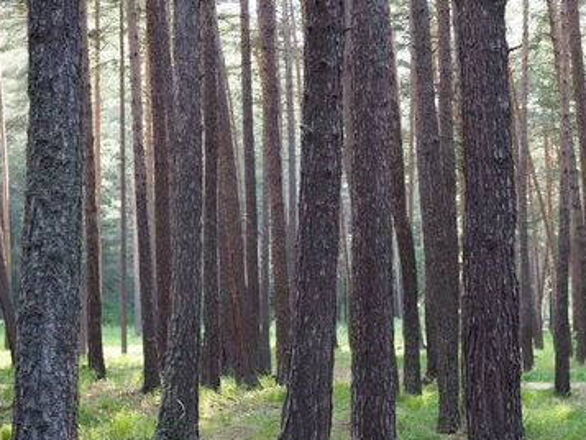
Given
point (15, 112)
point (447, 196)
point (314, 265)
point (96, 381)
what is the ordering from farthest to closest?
point (15, 112) → point (96, 381) → point (447, 196) → point (314, 265)

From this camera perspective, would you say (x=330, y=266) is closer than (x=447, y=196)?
Yes

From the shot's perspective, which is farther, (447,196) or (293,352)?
(447,196)

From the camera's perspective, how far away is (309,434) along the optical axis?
31.3 feet

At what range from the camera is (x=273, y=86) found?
18.0 meters

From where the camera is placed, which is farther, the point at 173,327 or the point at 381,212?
the point at 173,327

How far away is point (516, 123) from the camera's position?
36463 millimetres

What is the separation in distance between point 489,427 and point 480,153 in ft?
7.14

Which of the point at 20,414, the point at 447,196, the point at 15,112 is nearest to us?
the point at 20,414

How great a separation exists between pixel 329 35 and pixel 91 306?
1248cm

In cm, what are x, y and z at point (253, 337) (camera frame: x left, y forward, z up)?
(80, 2084, -242)

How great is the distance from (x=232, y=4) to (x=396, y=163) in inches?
826

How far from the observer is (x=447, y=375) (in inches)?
550

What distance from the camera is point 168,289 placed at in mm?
15972

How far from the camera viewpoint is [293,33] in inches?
1412

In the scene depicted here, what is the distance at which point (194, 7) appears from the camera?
12.2 meters

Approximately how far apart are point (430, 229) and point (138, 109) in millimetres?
7013

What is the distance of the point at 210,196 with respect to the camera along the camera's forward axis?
1734 cm

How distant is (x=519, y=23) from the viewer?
38792 millimetres

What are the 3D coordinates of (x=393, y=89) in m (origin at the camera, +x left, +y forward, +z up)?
(-1.98, 19.81, 2.59)

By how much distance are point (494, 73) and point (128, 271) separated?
190ft

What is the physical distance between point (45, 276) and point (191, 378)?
19.7ft

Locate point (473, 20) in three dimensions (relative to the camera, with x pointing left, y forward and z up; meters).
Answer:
(-1.45, 7.96, 1.60)
